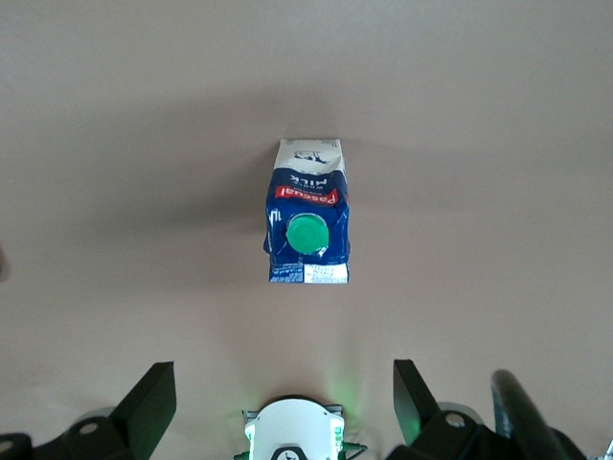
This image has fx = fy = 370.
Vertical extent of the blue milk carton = 20.2 cm
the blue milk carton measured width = 6.8 cm
